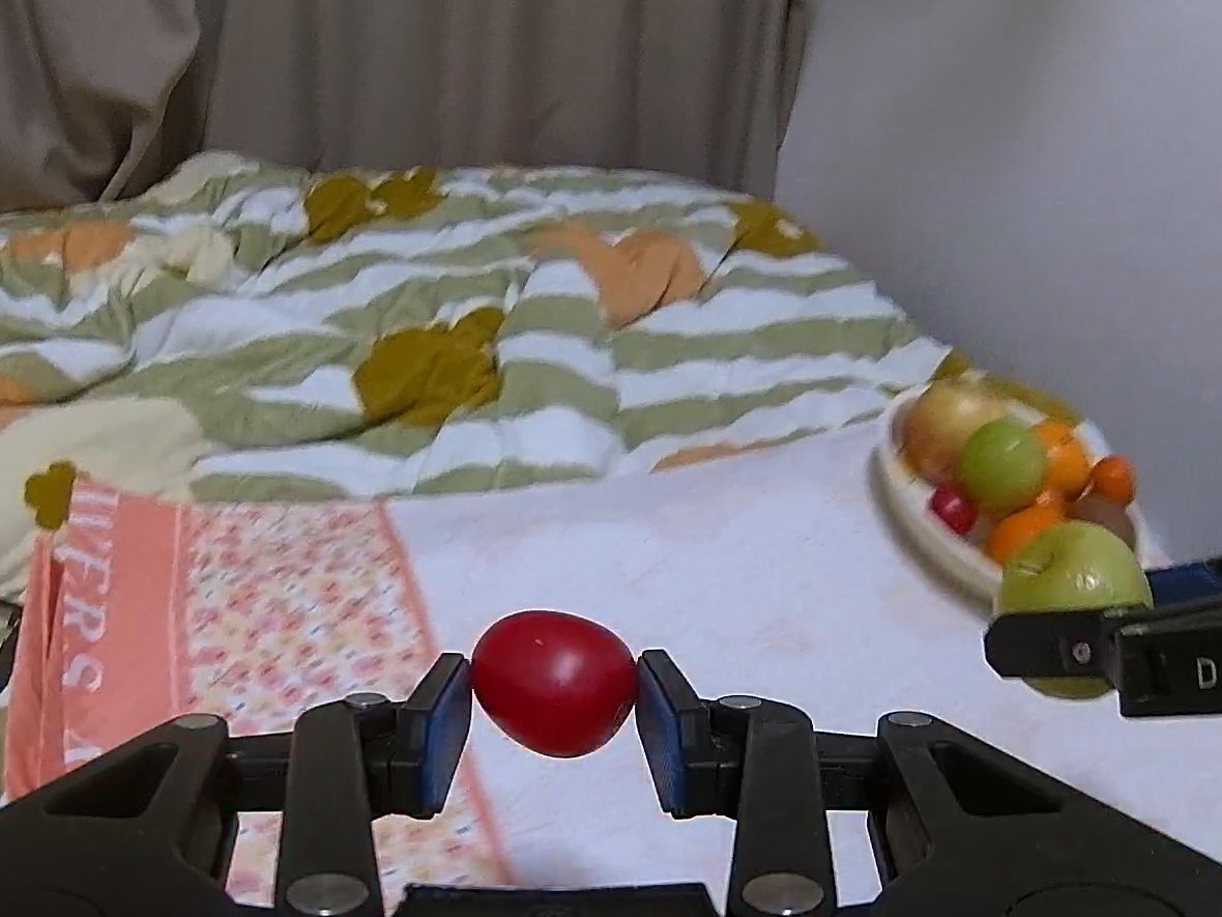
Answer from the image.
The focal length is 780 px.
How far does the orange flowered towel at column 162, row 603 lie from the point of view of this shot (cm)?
32.5 centimeters

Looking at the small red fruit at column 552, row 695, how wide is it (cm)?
3.3 centimeters

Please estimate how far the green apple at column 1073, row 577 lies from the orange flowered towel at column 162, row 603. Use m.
0.360 meters

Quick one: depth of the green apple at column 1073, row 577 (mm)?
186 millimeters

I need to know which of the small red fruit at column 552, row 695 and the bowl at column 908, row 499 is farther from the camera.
the bowl

